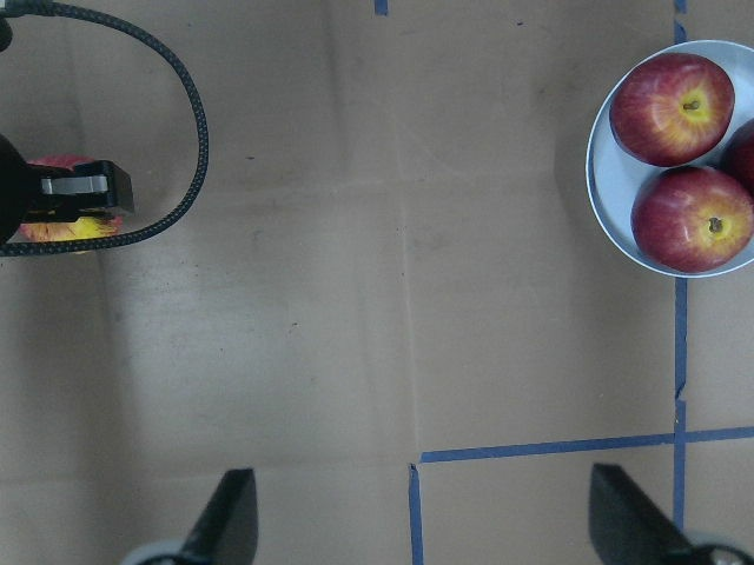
Prompt: Estimate how far from the lens the darker apple at column 672, row 111 is.
Response: 37.0 cm

Prompt: Gripper needs to face the darker apple at column 672, row 111. What's the shift across and up/down?
Response: 18.4 cm to the right, 15.3 cm up

